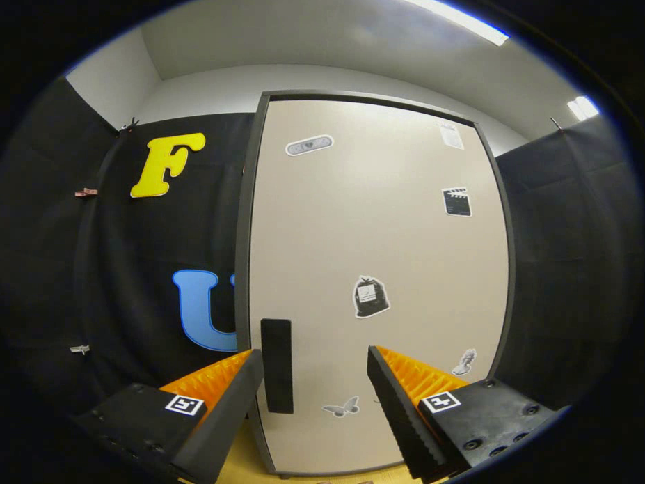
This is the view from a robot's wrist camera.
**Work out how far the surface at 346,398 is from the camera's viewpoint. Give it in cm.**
23.0cm

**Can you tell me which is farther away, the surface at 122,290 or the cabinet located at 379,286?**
the surface at 122,290

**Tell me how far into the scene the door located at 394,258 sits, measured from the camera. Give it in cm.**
26.3cm

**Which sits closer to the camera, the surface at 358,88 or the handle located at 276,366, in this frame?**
the handle located at 276,366

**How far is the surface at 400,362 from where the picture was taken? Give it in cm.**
11.4cm

